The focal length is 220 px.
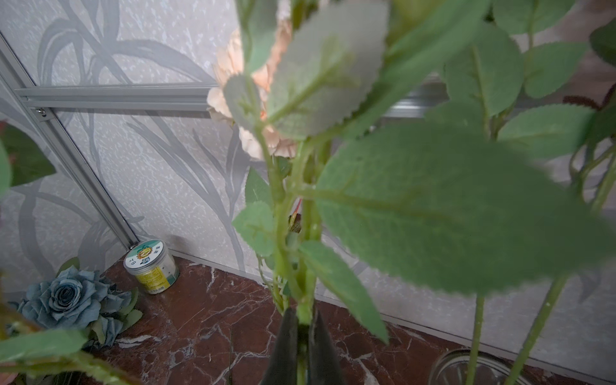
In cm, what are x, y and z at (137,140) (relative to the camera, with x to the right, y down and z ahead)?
(-32.8, -10.0, 43.3)

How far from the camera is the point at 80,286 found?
0.368m

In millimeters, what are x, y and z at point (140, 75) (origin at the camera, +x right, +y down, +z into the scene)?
(-259, -179, 349)

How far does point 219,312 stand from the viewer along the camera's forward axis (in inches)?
18.09

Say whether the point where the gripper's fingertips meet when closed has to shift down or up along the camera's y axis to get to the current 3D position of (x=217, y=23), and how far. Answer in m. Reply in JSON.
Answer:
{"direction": "up", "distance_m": 0.249}

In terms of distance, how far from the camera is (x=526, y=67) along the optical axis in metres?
0.136

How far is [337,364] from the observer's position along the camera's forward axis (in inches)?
2.57

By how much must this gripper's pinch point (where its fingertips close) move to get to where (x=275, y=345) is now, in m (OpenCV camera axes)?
(-0.009, -0.003, -0.022)

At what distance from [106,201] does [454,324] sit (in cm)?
84.7

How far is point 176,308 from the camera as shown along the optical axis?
0.474 metres

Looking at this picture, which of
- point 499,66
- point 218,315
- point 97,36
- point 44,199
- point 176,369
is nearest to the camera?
point 499,66

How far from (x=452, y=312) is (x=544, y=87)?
375mm

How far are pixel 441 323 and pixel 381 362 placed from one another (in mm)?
133

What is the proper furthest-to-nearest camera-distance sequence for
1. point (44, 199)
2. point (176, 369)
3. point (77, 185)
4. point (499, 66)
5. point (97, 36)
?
1. point (77, 185)
2. point (44, 199)
3. point (176, 369)
4. point (97, 36)
5. point (499, 66)

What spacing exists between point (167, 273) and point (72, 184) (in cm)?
32.3

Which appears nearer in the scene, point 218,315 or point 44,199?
point 218,315

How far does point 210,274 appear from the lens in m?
0.535

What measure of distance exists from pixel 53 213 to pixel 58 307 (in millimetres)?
295

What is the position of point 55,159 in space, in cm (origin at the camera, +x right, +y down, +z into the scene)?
(-57.1, -7.5, 50.1)

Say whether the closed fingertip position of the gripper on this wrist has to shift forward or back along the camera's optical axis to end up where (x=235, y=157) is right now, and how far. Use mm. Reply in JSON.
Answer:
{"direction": "forward", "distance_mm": 280}

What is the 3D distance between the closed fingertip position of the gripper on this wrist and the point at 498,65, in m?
0.167

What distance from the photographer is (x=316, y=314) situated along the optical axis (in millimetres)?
93

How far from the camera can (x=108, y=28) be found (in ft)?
1.059

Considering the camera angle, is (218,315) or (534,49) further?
(218,315)

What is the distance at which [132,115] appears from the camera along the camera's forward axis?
39.9cm

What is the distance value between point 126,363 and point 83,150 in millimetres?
449

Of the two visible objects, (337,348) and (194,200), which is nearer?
(337,348)
